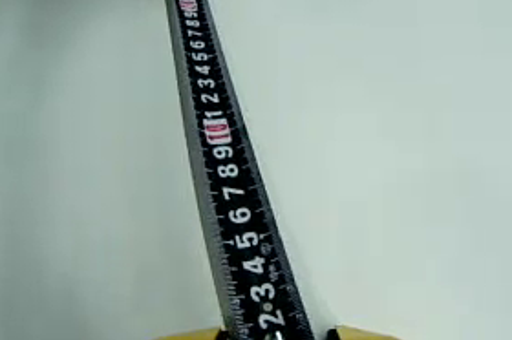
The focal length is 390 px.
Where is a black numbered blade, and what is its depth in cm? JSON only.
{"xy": [269, 326], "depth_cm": 11.6}
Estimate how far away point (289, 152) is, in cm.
16.9
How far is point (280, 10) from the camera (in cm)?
22.4
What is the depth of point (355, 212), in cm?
15.2
